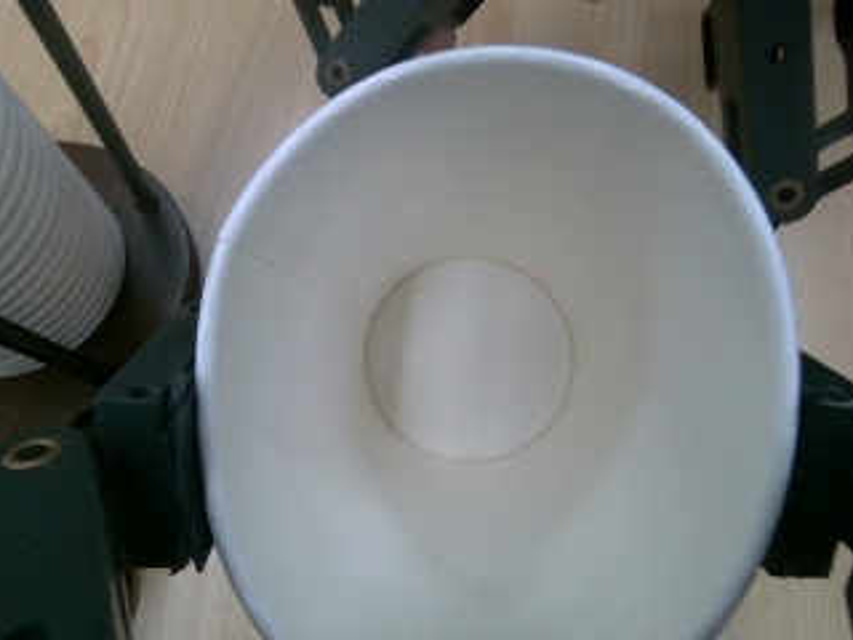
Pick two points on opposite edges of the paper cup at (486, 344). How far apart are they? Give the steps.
True span ≈ 6.9 cm
Opposite edges: (198, 344), (795, 344)
Span in the image = 795 - 198 = 597 px
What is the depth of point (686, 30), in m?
0.264
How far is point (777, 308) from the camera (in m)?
0.063
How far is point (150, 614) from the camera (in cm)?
17.5
